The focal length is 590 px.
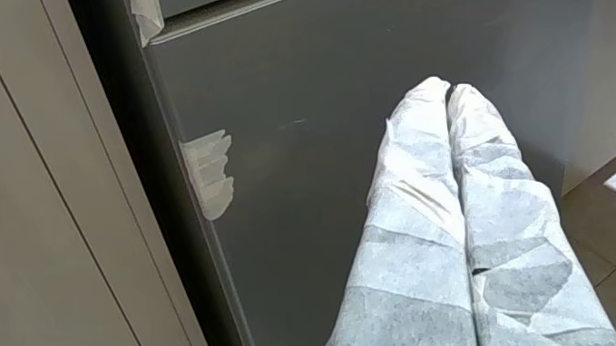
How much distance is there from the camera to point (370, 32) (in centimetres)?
58.8

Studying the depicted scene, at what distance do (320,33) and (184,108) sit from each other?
0.14m

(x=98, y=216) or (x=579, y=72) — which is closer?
(x=98, y=216)

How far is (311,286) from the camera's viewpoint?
0.74 metres

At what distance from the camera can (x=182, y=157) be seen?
1.791 feet

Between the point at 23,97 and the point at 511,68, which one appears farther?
the point at 511,68

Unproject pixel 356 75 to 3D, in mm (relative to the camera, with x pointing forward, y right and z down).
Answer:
(607, 49, -100)

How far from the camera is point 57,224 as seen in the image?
0.61m

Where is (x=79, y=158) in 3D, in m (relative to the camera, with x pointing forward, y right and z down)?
(0.587, -0.209, -0.015)

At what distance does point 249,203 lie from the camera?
2.004 feet

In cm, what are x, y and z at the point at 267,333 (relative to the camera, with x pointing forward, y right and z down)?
(73.3, -4.7, 18.8)

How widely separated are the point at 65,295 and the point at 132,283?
0.07 meters

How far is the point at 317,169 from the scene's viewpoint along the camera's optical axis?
641mm

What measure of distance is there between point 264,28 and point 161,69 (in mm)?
93

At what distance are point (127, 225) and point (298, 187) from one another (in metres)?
0.18

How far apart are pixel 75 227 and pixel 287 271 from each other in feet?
0.73

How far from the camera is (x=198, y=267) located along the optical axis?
699mm

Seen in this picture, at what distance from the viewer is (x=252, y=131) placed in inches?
22.41

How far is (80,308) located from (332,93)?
13.74 inches

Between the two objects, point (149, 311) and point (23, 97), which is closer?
point (23, 97)

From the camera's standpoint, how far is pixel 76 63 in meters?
0.54
